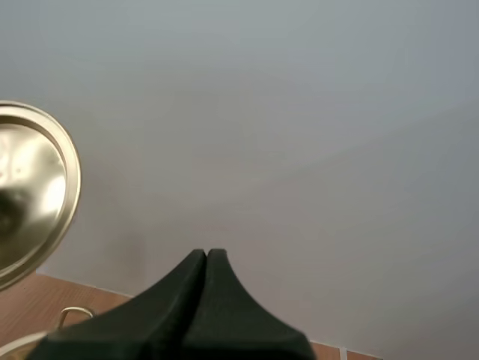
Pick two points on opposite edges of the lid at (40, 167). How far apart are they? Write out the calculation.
True span ≈ 13.2 cm
Endpoints: (40, 110), (40, 264)
Apparent span = 264 - 110 = 154 px
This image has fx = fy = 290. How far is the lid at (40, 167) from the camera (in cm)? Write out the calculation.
Depth = focal length * true span / apparent span = 290 * 13.2 / 154 = 24.9 cm
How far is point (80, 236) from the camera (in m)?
0.475
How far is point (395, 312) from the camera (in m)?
0.433
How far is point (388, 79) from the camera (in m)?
0.278
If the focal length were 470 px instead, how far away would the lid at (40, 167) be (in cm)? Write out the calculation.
Depth = focal length * true span / apparent span = 470 * 13.2 / 154 = 40.3 cm
